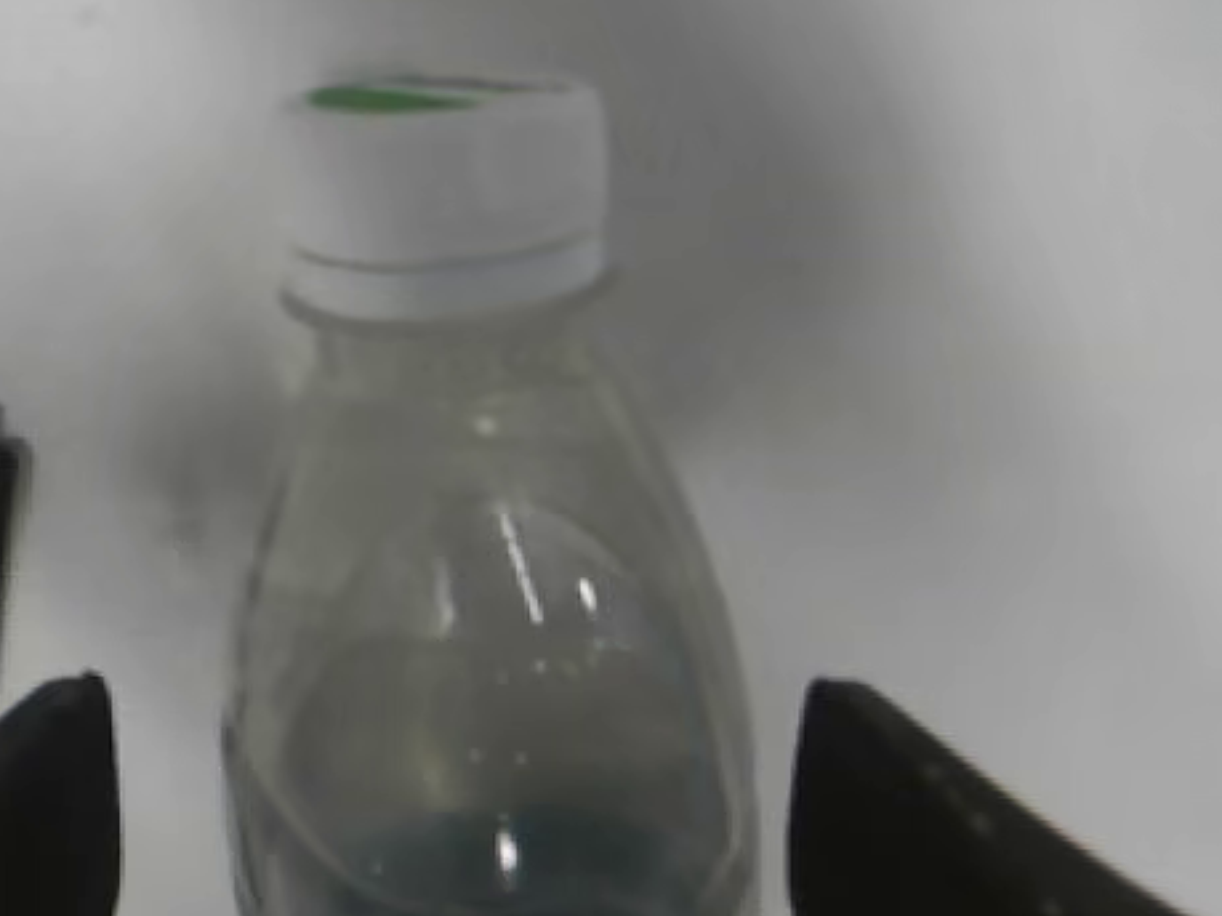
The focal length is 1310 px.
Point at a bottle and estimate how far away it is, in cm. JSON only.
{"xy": [491, 778], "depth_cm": 16.4}
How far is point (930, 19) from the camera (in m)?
0.153
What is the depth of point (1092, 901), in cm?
8.2
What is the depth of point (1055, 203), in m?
0.163
